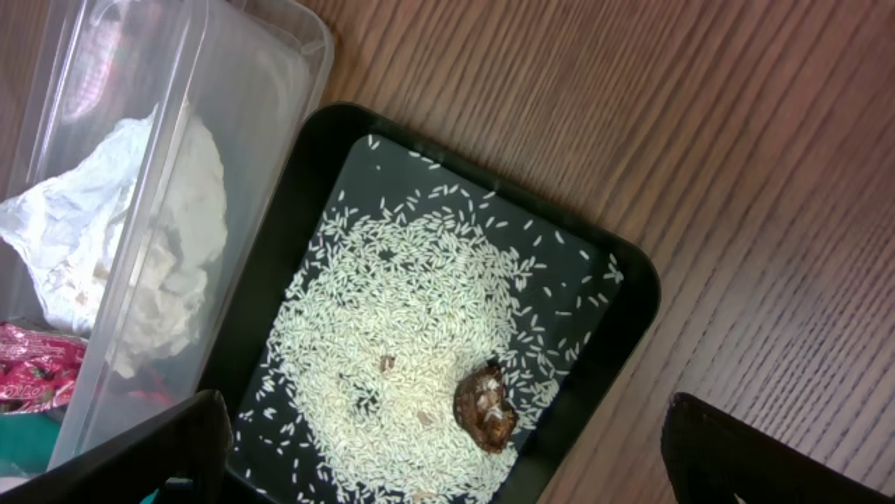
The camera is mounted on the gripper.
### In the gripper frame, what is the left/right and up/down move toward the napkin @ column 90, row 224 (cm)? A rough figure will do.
23 cm to the left and 3 cm down.

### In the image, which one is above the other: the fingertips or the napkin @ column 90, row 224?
The napkin @ column 90, row 224.

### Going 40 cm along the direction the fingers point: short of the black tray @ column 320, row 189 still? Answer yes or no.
No.

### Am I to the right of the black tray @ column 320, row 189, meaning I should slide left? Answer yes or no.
Yes.

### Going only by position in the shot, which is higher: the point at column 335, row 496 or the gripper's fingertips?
The gripper's fingertips.

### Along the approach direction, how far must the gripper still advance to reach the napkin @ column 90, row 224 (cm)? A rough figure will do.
20 cm.

